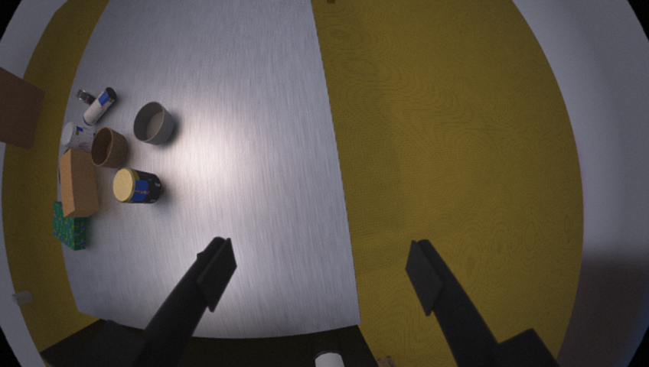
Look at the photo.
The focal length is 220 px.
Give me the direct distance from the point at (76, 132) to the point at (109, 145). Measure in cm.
13 centimeters
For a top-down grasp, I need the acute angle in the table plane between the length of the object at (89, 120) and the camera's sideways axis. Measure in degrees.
35 deg
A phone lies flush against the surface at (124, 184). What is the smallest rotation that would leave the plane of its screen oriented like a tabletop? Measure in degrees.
0 deg
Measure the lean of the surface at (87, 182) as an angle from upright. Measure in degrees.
0 deg
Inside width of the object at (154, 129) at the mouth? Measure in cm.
10 centimeters
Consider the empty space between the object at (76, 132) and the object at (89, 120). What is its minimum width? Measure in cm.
1 centimeter
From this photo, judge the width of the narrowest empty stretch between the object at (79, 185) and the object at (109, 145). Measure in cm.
7 centimeters
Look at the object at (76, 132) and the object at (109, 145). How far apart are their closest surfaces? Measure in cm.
8 centimeters
